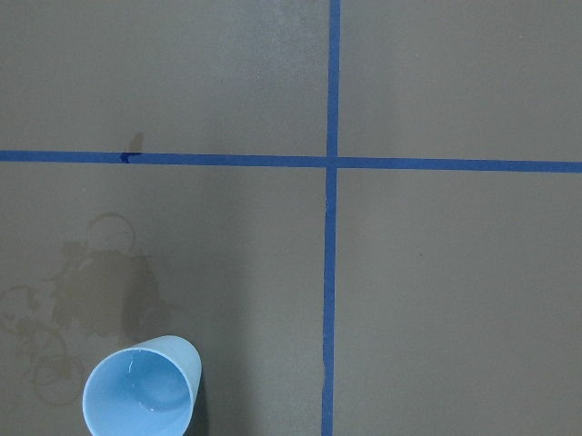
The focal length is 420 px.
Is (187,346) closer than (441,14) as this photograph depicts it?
Yes

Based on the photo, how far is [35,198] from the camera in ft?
1.24

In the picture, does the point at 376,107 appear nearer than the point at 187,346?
No

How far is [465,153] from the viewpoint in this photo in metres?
0.39

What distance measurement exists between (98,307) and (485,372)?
0.35 metres

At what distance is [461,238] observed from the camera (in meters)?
0.38

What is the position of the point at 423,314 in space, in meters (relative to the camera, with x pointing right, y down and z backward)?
(0.120, 0.089, -0.380)

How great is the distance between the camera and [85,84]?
1.260ft

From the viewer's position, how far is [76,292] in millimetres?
377

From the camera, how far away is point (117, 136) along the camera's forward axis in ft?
1.25

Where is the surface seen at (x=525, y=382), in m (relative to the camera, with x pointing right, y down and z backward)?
(0.212, 0.151, -0.379)

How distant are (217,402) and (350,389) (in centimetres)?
12.0

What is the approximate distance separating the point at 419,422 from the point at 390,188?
21.3 centimetres

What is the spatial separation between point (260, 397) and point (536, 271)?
0.903 ft

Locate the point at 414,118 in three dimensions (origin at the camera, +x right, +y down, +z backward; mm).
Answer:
(113, -91, -387)

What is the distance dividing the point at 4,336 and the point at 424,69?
1.485 feet

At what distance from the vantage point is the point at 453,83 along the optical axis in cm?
38.9

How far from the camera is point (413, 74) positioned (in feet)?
1.27

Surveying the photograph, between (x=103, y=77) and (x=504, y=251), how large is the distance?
400mm

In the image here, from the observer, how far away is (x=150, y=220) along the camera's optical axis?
380 mm
